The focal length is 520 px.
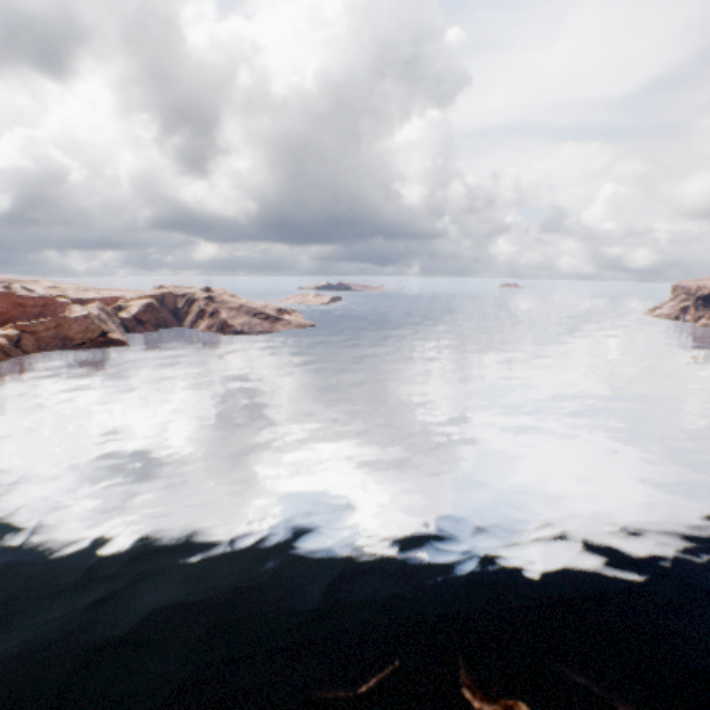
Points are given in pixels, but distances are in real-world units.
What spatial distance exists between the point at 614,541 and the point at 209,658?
28.4m

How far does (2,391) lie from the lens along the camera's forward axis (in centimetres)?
8140

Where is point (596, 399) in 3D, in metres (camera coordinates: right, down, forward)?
(35.37, 6.68, 73.73)

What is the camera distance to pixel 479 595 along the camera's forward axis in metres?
29.9

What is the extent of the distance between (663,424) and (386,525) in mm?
43270

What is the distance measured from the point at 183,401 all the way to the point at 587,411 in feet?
183

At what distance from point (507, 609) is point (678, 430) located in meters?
43.6

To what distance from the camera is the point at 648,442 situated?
55.9m

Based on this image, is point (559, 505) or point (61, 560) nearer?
point (61, 560)

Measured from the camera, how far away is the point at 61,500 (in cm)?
4414

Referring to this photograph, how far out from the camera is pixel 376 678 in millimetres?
23794

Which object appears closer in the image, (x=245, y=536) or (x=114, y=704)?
(x=114, y=704)

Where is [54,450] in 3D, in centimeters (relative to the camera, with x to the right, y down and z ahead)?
(-3155, 1034, 5618)

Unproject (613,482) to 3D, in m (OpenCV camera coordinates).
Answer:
(23.83, 11.81, 45.55)

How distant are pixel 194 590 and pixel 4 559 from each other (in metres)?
14.4

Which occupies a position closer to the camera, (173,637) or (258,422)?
(173,637)

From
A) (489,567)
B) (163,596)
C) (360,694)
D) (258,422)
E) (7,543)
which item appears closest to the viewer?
(360,694)

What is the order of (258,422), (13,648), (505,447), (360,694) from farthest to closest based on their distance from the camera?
(258,422) → (505,447) → (13,648) → (360,694)

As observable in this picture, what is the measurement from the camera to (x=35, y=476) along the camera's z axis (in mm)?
49403

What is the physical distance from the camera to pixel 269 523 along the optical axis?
39.4 m

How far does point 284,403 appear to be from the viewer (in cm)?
7363

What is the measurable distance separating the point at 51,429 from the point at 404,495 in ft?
147

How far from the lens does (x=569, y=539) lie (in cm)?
3600
